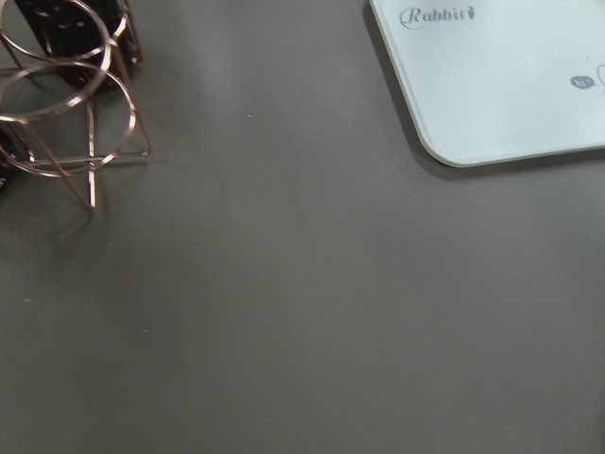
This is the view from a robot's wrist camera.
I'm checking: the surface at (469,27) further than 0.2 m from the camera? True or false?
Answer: True
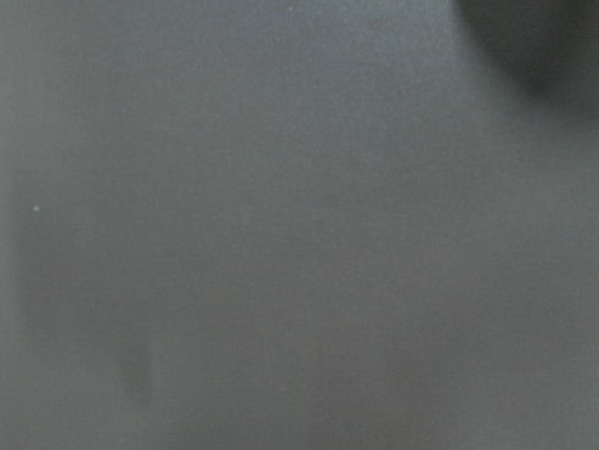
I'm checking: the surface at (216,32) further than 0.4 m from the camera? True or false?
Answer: False
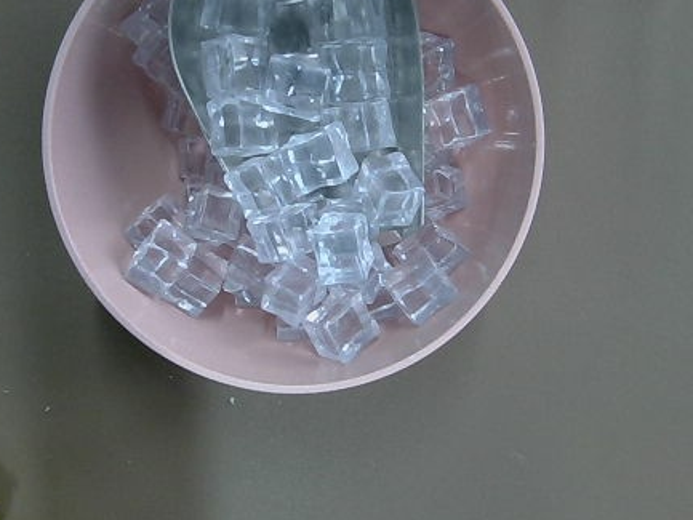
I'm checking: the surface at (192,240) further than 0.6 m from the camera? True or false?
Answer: False
